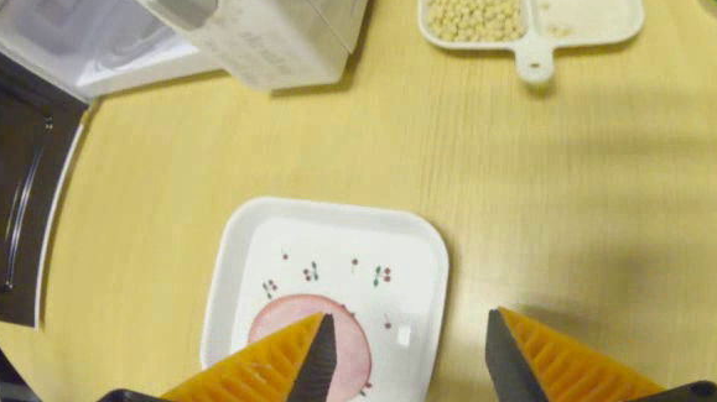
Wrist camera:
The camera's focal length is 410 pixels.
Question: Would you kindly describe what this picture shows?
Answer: A gripper with orange fingers is above a light wooden table holding a white dish with a cherry pattern and a pink round slice in it, a divided white dish partly filled with pale yellow beans, and some white and dark objects at the upper left.

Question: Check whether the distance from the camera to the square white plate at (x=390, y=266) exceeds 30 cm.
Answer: No

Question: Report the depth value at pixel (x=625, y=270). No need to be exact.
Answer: About 17 cm

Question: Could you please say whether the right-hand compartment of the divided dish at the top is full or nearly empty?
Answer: Nearly empty

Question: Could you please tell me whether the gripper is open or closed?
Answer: The gripper is open.

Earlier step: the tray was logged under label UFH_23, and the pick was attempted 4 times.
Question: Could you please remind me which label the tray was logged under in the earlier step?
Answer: UFH_23

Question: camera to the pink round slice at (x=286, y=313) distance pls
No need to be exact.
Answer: About 23 cm

